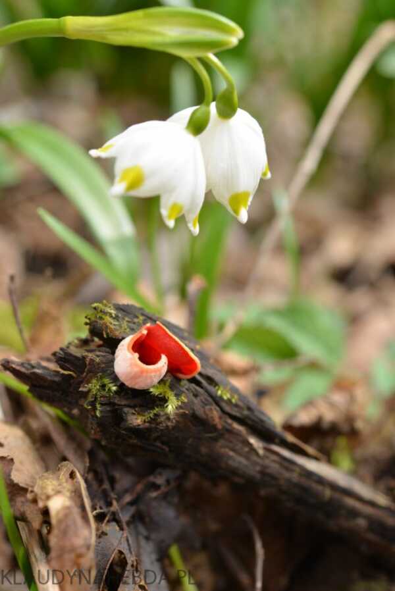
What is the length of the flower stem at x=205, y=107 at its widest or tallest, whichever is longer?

0.5 inches

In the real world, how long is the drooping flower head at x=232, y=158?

0.9 inches

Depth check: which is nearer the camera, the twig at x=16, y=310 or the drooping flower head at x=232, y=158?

the drooping flower head

